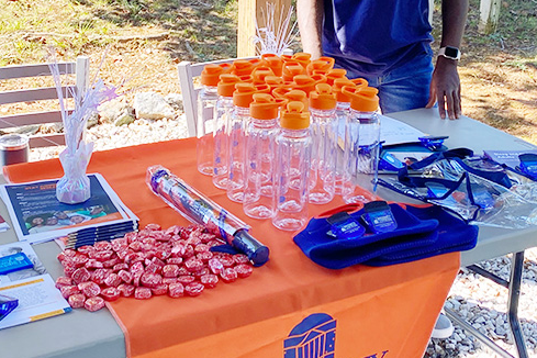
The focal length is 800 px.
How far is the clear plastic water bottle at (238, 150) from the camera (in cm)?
184.8
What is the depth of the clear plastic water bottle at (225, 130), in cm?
191.2
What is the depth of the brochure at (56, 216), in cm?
175.6
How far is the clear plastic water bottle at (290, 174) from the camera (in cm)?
175.3
